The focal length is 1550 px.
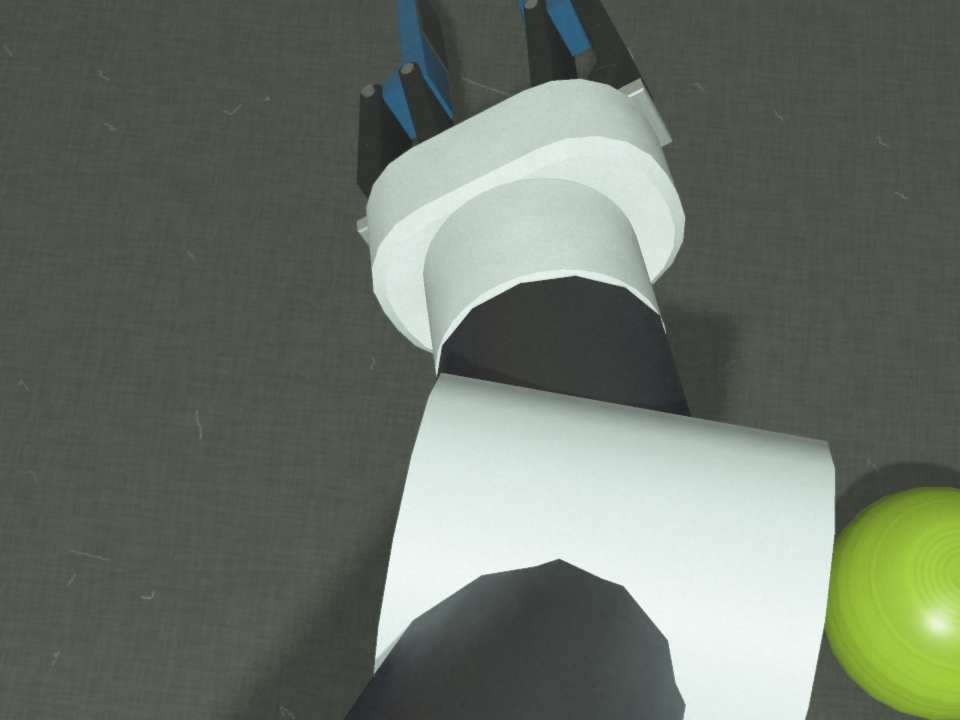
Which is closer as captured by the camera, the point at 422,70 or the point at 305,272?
the point at 422,70

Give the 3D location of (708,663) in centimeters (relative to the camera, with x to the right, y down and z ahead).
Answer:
(4.4, 5.9, 29.8)

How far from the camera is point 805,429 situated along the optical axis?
1.955 feet

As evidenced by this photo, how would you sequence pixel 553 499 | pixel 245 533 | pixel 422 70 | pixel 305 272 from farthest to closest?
1. pixel 305 272
2. pixel 245 533
3. pixel 422 70
4. pixel 553 499

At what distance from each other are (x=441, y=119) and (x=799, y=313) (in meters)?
0.200

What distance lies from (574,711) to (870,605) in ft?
0.843

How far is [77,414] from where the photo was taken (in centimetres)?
59.9

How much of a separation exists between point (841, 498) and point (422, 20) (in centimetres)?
23.7

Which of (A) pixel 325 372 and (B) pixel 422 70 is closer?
(B) pixel 422 70

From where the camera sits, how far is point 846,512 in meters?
0.583

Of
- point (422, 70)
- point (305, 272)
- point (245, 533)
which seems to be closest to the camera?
point (422, 70)

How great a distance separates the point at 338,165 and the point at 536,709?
40.0 cm

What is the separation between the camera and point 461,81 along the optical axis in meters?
0.656

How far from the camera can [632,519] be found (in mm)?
304

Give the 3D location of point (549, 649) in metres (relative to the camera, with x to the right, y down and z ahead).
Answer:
(0.013, 0.053, 0.284)

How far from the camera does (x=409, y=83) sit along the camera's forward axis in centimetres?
49.0

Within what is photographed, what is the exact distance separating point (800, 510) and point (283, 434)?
1.055 feet

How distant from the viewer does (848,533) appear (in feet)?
1.738

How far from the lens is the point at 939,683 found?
1.644 ft

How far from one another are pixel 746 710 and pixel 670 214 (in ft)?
0.521

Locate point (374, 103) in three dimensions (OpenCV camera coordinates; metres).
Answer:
(-0.034, -0.082, 0.495)

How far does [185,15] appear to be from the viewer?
2.197 feet

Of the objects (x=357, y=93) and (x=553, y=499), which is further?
(x=357, y=93)
